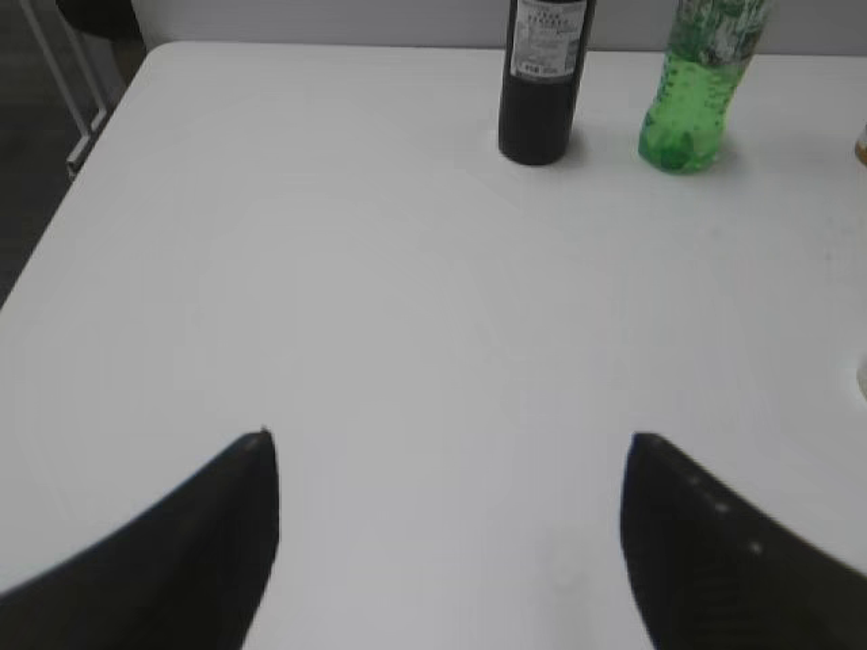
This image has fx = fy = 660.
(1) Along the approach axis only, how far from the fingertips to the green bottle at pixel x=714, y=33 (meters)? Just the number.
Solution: 0.386
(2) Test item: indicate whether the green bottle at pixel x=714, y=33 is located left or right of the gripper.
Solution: right
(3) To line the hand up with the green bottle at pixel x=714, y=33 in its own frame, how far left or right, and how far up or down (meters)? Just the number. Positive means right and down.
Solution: 0.182, -0.082
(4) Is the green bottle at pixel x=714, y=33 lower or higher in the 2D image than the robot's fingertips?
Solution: higher
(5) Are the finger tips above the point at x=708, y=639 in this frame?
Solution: yes
